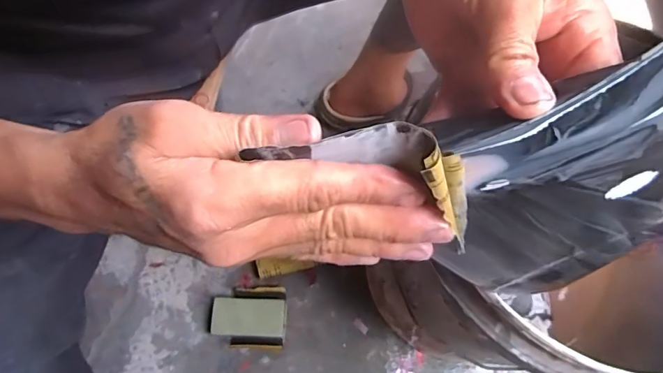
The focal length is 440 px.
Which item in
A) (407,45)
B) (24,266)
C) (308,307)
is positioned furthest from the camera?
(308,307)

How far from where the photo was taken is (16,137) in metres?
0.207

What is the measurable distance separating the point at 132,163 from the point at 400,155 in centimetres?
10.9

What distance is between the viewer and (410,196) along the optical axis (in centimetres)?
18.8

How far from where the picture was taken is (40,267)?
1.042 feet

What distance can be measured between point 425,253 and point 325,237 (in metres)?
0.051

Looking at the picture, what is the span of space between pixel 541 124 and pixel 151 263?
0.602 meters

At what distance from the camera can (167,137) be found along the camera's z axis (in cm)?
17.9

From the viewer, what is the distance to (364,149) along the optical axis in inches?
7.34

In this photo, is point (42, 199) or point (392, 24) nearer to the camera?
point (42, 199)

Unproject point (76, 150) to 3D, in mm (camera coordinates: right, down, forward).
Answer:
(-113, -16, 197)

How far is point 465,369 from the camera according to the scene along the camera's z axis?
0.632 meters

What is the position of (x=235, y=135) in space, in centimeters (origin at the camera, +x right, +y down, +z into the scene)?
(-4.0, -2.1, 18.5)

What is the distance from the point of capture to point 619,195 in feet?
0.634

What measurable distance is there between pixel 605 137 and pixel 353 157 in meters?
0.099

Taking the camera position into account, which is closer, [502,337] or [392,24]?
[502,337]

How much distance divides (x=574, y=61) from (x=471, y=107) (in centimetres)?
5.1

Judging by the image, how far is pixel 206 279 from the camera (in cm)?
64.7

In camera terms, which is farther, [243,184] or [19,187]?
[19,187]

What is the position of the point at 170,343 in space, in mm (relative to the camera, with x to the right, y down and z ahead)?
(-222, 216, 614)

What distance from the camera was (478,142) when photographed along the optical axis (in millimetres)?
195

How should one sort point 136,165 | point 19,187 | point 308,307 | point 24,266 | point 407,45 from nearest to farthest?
point 136,165
point 19,187
point 24,266
point 407,45
point 308,307

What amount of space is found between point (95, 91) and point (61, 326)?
18.9 centimetres
